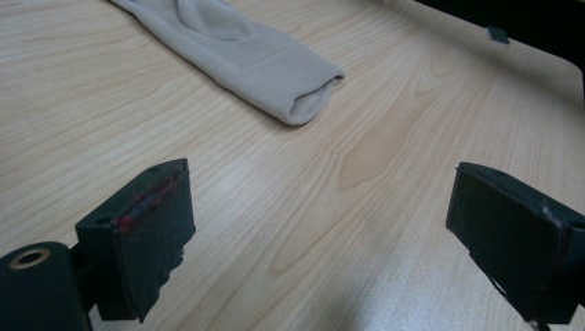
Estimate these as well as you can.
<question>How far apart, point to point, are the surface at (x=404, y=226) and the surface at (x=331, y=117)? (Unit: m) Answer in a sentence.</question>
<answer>The estimated distance from the surface at (x=331, y=117) to the surface at (x=404, y=226) is 0.086 m.</answer>
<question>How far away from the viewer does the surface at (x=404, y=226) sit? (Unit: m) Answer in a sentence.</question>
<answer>Along the camera's viewing axis, the surface at (x=404, y=226) is 0.149 m out.</answer>
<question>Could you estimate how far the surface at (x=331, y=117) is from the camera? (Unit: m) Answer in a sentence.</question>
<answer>The distance from the camera to the surface at (x=331, y=117) comes out to 0.200 m.</answer>
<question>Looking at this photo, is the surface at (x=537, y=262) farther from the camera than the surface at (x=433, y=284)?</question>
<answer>No</answer>
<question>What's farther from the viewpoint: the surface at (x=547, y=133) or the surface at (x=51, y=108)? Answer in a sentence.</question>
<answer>Of the surface at (x=547, y=133) and the surface at (x=51, y=108), the one farther from the camera is the surface at (x=547, y=133).</answer>
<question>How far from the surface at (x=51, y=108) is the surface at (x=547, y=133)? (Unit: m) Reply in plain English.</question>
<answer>Straight-line distance, the surface at (x=547, y=133) to the surface at (x=51, y=108): 0.341 m.</answer>
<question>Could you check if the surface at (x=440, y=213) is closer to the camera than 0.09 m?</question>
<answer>No</answer>
